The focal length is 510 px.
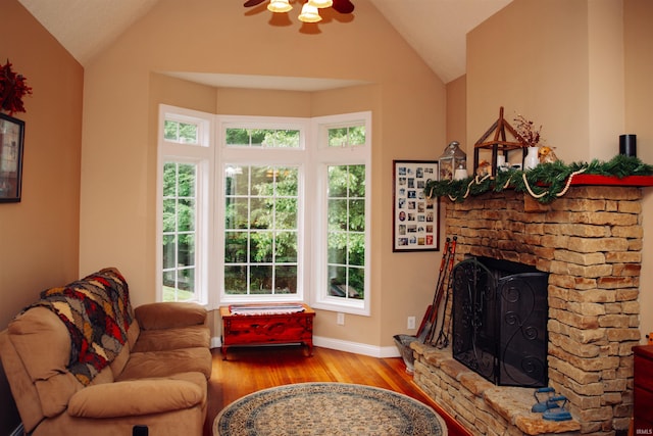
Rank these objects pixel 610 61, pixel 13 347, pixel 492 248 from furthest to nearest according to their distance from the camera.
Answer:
pixel 492 248
pixel 610 61
pixel 13 347

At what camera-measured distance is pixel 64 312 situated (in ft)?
8.94

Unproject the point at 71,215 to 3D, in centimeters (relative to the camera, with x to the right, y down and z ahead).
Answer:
(-215, -2, 429)

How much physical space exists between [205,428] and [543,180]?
263 cm

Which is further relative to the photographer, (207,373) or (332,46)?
(332,46)

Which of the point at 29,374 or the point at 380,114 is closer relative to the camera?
the point at 29,374

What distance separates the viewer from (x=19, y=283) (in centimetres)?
322

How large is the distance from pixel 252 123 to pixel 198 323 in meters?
2.19

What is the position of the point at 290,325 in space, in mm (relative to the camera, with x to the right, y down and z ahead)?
(-355, 1049, 4977)

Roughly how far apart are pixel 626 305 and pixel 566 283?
350 mm

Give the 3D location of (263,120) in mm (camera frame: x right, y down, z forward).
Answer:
(-667, -1030, 5398)

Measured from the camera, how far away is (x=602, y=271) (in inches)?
111

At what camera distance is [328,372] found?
4.57m

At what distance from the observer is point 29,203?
332cm

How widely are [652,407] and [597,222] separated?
3.16 feet

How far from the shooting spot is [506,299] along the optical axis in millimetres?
3207

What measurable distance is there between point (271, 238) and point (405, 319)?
1.66m

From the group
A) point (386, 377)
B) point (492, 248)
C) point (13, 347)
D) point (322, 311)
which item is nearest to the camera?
point (13, 347)

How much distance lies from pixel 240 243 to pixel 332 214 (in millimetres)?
1036

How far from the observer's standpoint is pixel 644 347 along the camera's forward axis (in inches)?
99.5

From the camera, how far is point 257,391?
13.3 feet

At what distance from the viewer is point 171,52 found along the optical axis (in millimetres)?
4703

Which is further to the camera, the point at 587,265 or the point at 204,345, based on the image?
the point at 204,345
